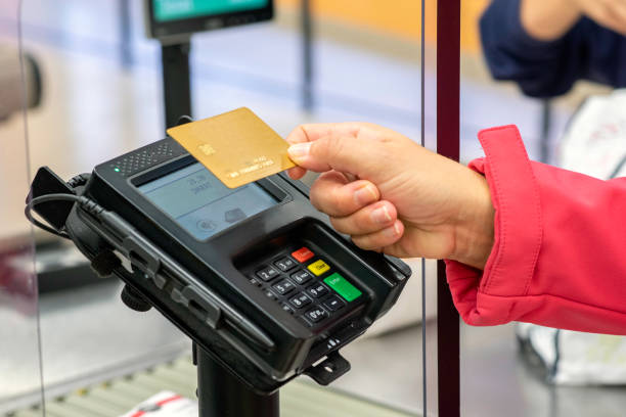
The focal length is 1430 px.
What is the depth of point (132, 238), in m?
0.86
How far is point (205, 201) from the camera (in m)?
0.92
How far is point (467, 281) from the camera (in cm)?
100.4
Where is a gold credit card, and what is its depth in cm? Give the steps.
Pixel: (234, 146)
Edges: (168, 130), (295, 164)
Apparent size = √((295 - 168)² + (164 - 130)²) = 131 px
True size ≈ 8.2 cm
Distance = focal length × true size / apparent size = 1430 × 8.2 / 131 = 89.5 cm
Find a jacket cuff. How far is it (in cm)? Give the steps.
Pixel: (507, 234)
Edges: (489, 324), (516, 128)
Apparent size = √((516 - 489)² + (324 - 128)²) = 198 px
True size ≈ 13.2 cm
Distance = focal length × true size / apparent size = 1430 × 13.2 / 198 = 95.3 cm
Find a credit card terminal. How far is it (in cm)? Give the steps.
Pixel: (226, 260)
Edges: (39, 171), (367, 327)
Apparent size = √((367 - 39)² + (327 - 171)²) = 363 px
True size ≈ 22.7 cm
Distance = focal length × true size / apparent size = 1430 × 22.7 / 363 = 89.4 cm
